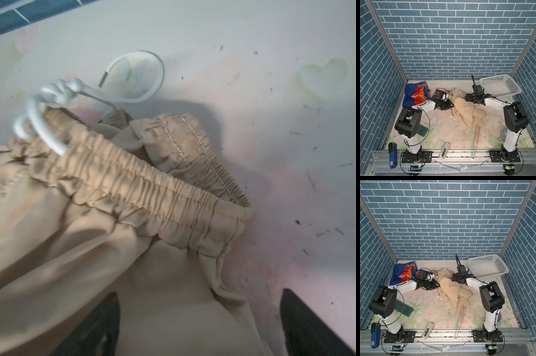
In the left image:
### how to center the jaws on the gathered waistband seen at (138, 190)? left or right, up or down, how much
Left by 3.5 cm, then up by 2.7 cm.

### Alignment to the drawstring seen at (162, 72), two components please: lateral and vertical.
Left by 3.4 cm, then up by 9.1 cm.

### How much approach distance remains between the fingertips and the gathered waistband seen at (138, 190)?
Approximately 4.9 cm.

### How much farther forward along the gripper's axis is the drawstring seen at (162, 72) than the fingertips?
Approximately 18.6 cm.

